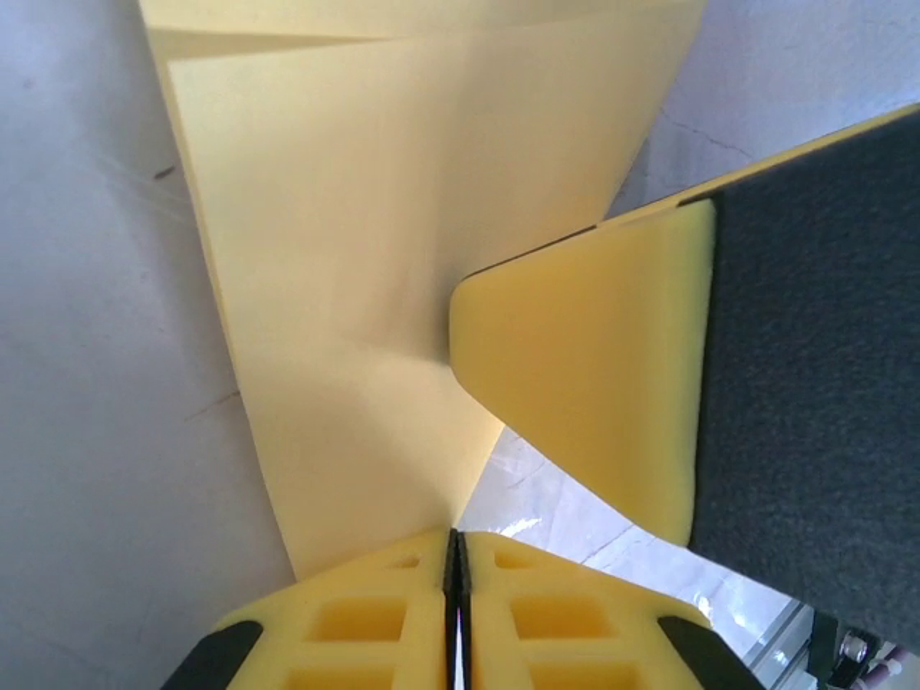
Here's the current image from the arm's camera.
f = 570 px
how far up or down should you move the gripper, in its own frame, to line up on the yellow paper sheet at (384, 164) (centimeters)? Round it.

It's 6 centimeters up in the gripper's frame.

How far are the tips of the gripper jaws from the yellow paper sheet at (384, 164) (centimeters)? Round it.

Close to 6 centimeters.

